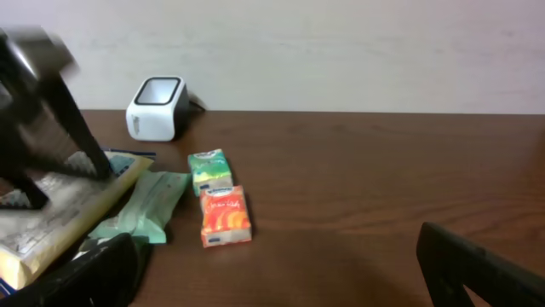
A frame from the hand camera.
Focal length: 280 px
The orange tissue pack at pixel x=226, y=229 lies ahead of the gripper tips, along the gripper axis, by 16 centimetres.
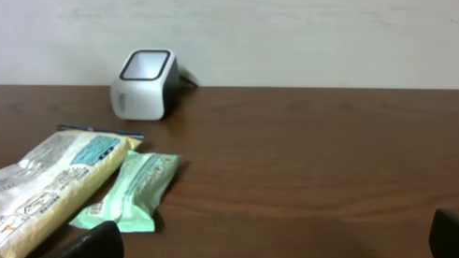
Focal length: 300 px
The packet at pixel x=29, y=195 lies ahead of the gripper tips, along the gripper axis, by 17 centimetres.
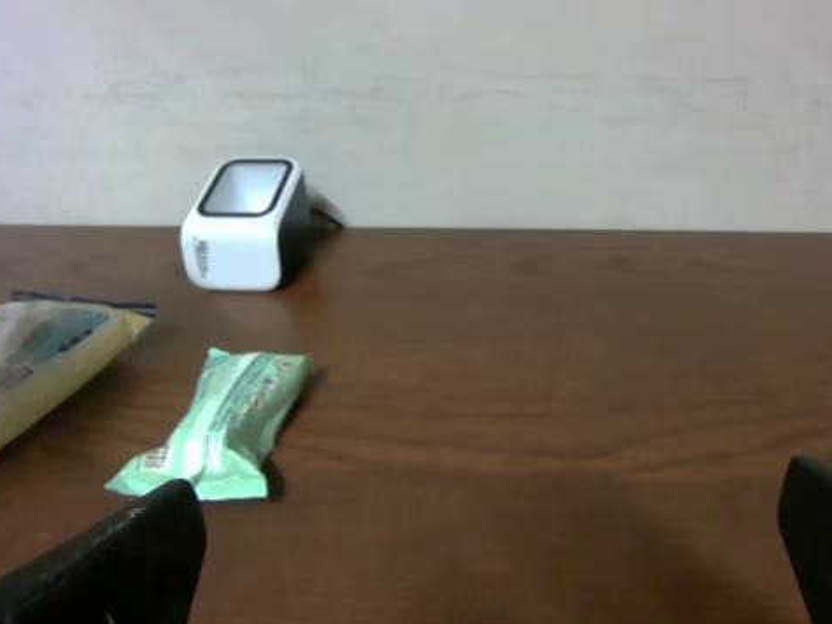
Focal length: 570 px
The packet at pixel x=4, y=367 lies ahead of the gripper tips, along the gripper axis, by 23 centimetres.
